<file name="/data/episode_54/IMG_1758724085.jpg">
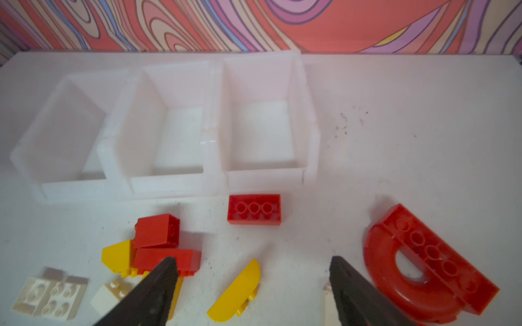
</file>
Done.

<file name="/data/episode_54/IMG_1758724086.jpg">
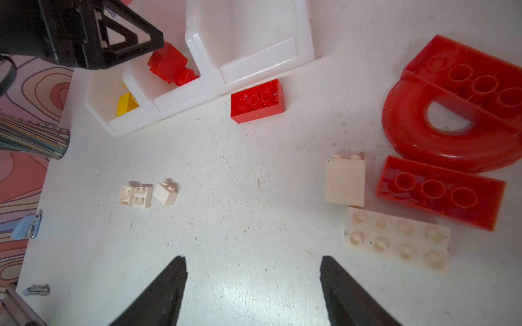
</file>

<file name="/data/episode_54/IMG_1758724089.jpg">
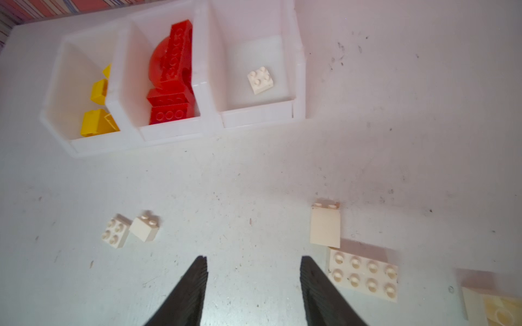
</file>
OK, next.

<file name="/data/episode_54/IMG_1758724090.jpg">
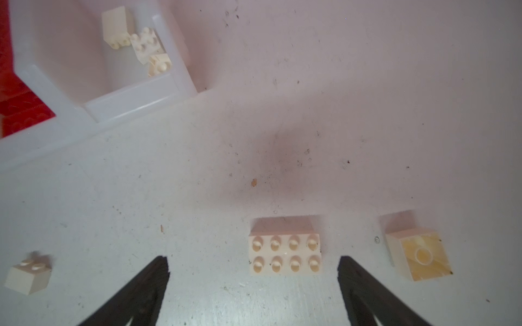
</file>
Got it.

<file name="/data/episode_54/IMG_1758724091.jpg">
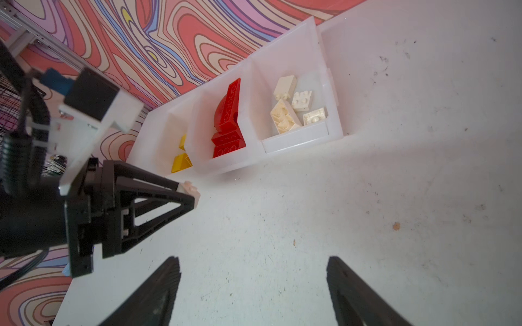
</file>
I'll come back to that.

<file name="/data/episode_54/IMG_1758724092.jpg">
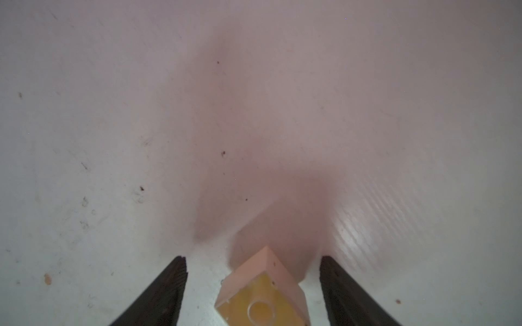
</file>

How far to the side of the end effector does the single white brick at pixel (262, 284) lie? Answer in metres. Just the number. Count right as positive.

+0.007

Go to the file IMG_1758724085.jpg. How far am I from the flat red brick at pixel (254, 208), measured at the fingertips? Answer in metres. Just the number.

0.128

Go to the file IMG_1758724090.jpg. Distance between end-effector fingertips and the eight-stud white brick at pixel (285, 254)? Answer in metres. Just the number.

0.078

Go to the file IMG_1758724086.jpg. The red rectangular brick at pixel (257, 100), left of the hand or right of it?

right

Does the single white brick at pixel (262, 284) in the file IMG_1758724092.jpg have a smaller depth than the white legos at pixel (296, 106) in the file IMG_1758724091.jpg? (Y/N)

Y

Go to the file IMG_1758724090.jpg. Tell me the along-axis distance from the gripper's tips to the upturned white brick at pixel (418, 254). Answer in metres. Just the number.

0.037

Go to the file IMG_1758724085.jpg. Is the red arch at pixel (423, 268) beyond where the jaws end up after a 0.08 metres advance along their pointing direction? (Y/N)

N

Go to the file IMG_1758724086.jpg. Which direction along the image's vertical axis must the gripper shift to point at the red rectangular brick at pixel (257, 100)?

up

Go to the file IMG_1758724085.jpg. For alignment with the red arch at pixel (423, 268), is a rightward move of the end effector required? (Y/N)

Y

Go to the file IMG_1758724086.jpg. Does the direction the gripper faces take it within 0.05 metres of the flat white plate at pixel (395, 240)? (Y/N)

N

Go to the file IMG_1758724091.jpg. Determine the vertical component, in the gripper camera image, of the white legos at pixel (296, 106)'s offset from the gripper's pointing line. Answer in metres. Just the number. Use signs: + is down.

-0.027

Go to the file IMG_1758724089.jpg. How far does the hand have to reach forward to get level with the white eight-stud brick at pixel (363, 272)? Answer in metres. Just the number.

0.057

